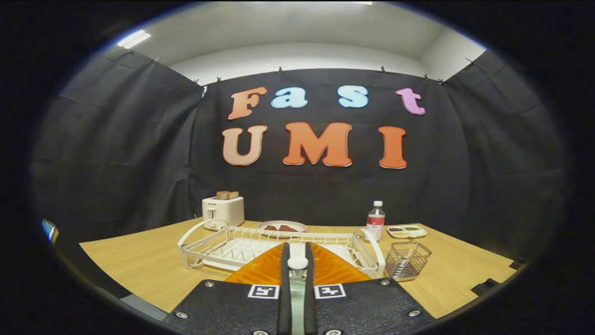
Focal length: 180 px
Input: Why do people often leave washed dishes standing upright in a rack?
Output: So water drains off and they dry
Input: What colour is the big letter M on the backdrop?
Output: The letter M is orange.
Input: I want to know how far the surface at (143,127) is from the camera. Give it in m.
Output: Roughly 0.732 m.
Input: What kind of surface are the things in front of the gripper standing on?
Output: They are standing on a light wooden table.
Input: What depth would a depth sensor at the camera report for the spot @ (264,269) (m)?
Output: The depth is 0.086 m.
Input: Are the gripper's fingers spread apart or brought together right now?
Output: The fingers look closed, brought together in the middle.
